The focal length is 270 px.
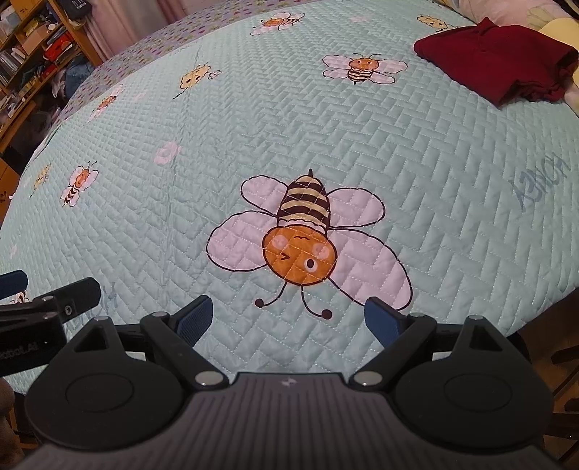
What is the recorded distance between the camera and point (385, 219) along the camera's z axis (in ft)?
0.76

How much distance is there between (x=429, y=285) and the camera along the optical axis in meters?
0.20

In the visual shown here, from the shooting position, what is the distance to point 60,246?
347 millimetres

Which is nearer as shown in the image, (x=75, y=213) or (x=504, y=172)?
(x=504, y=172)

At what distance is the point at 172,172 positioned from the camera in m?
0.34

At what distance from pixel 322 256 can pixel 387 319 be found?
127 mm

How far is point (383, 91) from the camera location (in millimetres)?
319

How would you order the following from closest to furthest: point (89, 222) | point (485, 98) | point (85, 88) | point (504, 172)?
point (504, 172), point (485, 98), point (89, 222), point (85, 88)

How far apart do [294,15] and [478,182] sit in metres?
0.70

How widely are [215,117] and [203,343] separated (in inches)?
12.78

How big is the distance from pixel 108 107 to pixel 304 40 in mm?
581

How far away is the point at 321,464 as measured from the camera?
33 millimetres

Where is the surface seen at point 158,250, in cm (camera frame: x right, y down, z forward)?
(-15.0, 1.7, 28.2)

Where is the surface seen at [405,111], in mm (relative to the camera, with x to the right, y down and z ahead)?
(144, -155, 291)

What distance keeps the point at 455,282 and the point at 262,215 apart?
0.621 feet

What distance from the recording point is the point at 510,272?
0.18 metres

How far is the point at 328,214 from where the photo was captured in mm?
249

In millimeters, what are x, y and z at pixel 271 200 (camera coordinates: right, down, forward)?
(-19, -35, 272)

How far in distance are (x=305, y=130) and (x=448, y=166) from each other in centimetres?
17.2

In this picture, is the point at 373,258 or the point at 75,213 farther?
the point at 75,213

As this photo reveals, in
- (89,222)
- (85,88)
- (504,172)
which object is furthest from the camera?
(85,88)

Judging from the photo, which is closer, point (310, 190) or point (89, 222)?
point (310, 190)

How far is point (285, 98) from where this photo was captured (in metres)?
0.36
